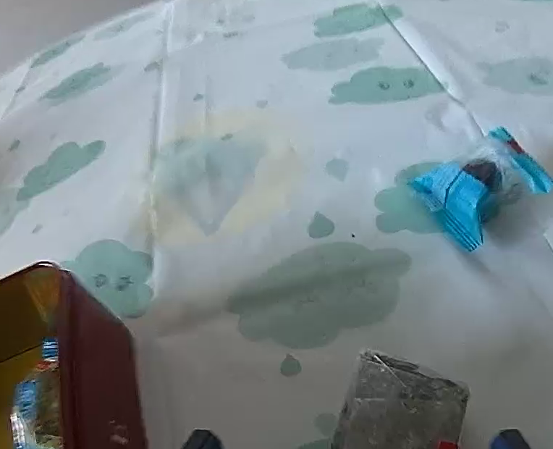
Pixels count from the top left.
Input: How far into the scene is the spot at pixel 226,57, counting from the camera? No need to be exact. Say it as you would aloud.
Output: Three hundred four millimetres.
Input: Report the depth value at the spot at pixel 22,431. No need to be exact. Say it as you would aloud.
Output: One hundred thirty-eight millimetres.
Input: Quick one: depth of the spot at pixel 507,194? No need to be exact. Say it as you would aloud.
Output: One hundred eighty-one millimetres.
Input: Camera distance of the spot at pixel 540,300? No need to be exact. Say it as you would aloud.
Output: One hundred forty-seven millimetres.
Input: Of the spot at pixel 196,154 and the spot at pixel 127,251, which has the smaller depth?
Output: The spot at pixel 127,251.
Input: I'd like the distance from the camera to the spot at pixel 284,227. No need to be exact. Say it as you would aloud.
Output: One hundred ninety-four millimetres.
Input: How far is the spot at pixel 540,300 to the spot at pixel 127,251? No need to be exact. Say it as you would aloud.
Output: One hundred eighty-two millimetres.
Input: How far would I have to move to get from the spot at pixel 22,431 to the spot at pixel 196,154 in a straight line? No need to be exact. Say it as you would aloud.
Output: One hundred sixty millimetres.
